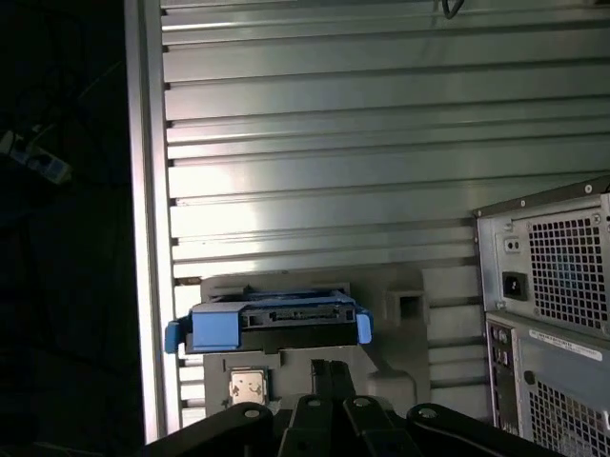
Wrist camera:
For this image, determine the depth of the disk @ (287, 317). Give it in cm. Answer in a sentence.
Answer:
The depth of the disk @ (287, 317) is 21.9 centimeters.
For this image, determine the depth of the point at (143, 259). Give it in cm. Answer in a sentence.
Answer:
The depth of the point at (143, 259) is 37.0 centimeters.
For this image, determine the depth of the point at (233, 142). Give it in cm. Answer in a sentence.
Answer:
The depth of the point at (233, 142) is 37.9 centimeters.
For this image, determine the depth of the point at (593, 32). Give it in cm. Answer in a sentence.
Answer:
The depth of the point at (593, 32) is 39.1 centimeters.
